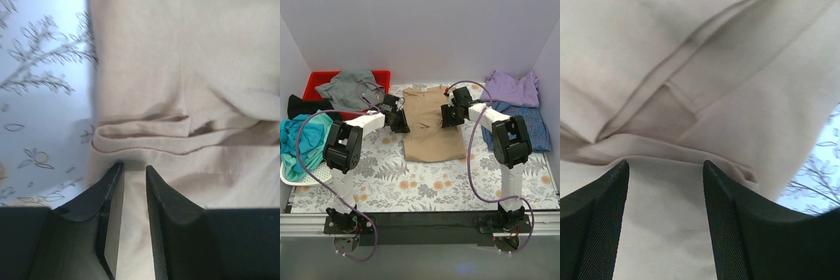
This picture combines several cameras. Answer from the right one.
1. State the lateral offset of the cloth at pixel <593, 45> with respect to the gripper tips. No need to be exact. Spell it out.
left by forty-six millimetres
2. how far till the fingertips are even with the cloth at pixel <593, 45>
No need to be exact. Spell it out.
sixty-two millimetres
